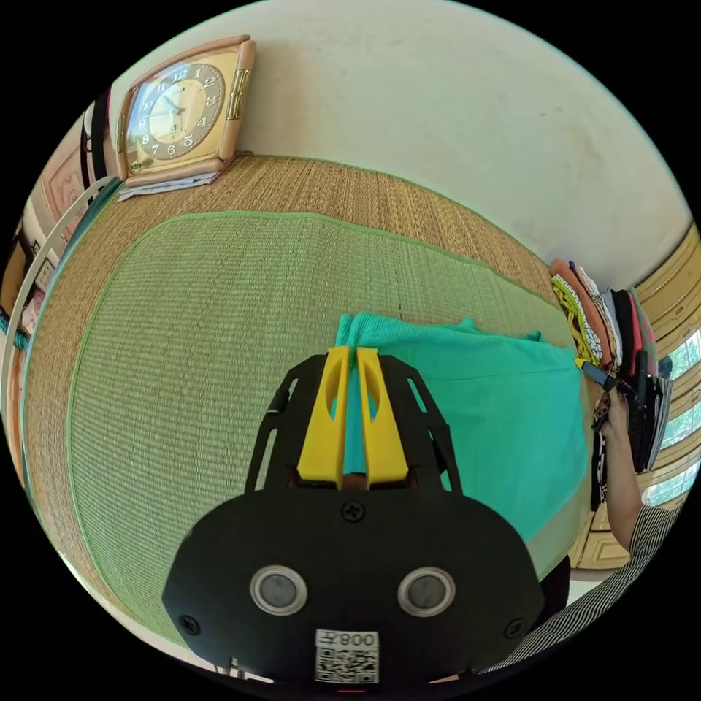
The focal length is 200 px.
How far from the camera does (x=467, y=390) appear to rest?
28.6cm

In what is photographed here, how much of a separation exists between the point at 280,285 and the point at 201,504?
0.31 metres

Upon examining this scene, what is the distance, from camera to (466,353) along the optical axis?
0.30 m

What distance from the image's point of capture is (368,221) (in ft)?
1.23

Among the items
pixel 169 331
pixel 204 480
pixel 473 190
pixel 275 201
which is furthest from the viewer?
pixel 473 190

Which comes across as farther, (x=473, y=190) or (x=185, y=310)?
(x=473, y=190)

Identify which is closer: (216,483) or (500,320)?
(216,483)

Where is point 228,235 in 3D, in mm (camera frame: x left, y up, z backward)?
(217, 211, -284)

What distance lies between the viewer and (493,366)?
31.5 cm

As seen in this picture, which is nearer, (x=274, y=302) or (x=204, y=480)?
(x=204, y=480)

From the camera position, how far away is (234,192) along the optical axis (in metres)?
0.32

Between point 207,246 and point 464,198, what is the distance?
770 mm

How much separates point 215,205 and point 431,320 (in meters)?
0.49

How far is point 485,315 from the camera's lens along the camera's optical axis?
0.37m

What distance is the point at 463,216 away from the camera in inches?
20.05

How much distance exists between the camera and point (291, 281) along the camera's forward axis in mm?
278

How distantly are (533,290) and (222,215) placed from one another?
0.90m

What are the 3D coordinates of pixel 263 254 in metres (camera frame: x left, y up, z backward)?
(0.142, 0.161, -0.285)

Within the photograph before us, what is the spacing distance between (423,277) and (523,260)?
0.61 m

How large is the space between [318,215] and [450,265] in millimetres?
292

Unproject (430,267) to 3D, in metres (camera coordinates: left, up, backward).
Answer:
(-0.152, 0.174, -0.367)

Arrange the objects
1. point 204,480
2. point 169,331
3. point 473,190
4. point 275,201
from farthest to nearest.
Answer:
1. point 473,190
2. point 275,201
3. point 169,331
4. point 204,480

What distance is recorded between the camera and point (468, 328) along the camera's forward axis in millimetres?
320
